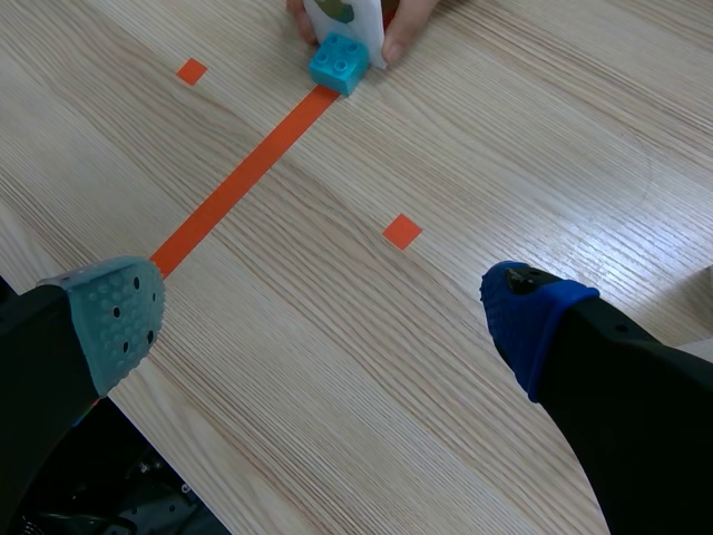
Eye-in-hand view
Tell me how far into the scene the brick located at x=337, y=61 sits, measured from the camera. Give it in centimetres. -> 31.3 cm.
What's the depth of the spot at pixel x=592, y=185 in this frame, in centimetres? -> 29.8 cm.
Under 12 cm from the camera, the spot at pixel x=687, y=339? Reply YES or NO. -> NO.
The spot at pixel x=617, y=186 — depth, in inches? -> 11.7 in.
